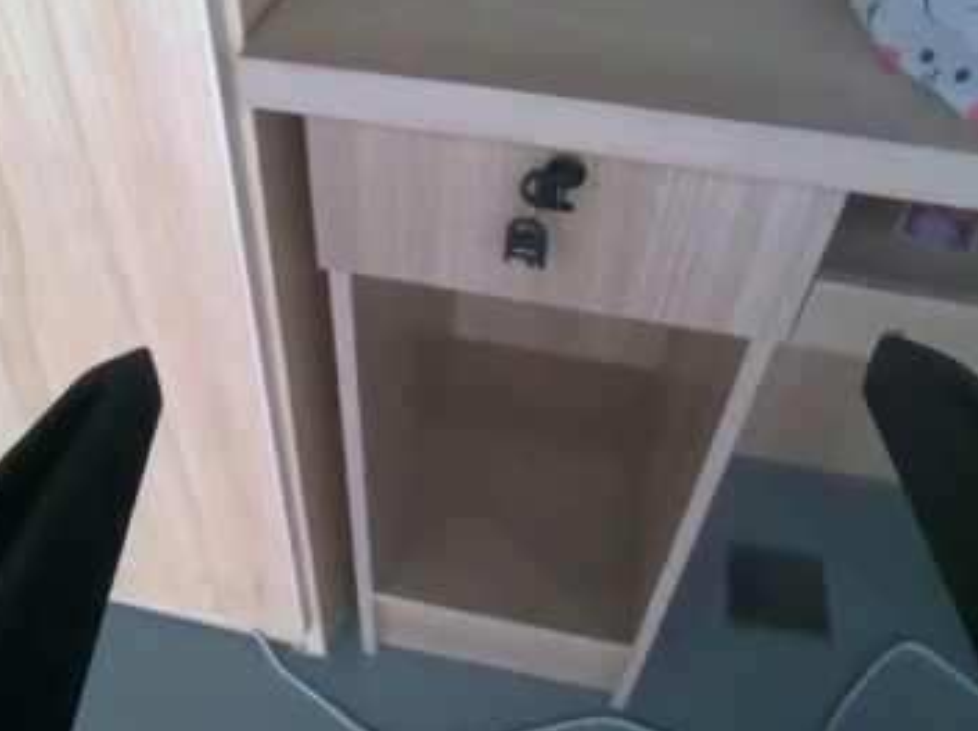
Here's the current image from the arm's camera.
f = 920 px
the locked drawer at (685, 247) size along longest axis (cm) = 27.4
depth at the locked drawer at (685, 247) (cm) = 49.1
